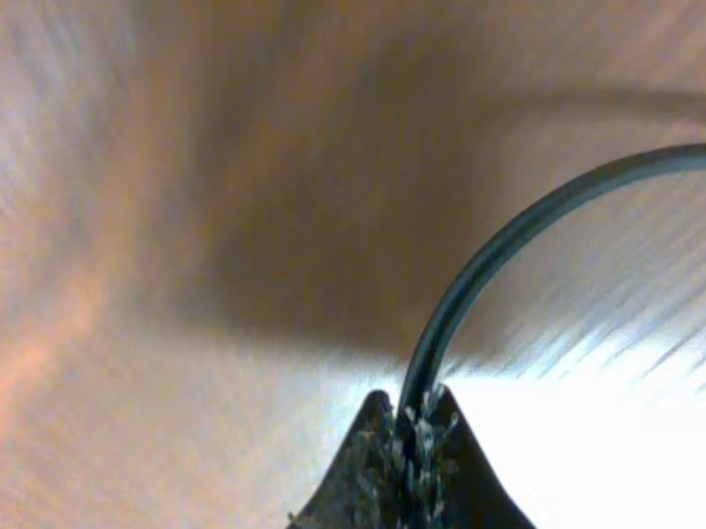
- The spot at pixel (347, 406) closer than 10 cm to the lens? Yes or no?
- no
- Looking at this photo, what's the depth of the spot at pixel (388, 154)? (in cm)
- It's roughly 11.2 cm from the lens.
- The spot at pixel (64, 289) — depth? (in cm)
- About 13.5 cm from the camera.
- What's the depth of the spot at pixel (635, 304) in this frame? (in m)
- Depth: 0.109 m.
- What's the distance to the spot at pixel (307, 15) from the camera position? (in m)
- Estimated at 0.110 m.
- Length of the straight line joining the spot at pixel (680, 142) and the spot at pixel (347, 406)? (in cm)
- Best guess: 9.0 cm.
